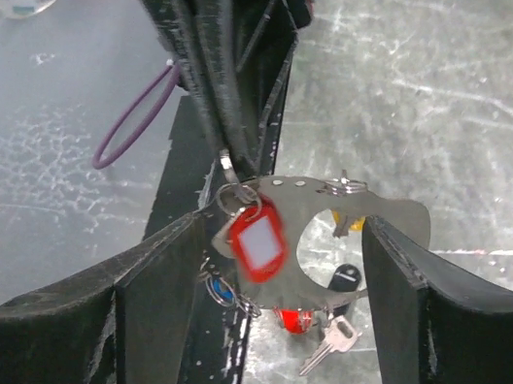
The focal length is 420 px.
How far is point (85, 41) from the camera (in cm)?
60.7
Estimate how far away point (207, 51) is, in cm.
14.7
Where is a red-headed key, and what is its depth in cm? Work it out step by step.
Pixel: (256, 232)
Endpoints: (235, 255), (282, 230)
Span in the image = sqrt((282 - 235)^2 + (255 - 230)^2) = 53 px
Physical span: about 2.1 cm
Depth = focal length * physical span / span in the image = 420 * 2.1 / 53 = 16.6 cm
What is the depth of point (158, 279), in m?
0.102
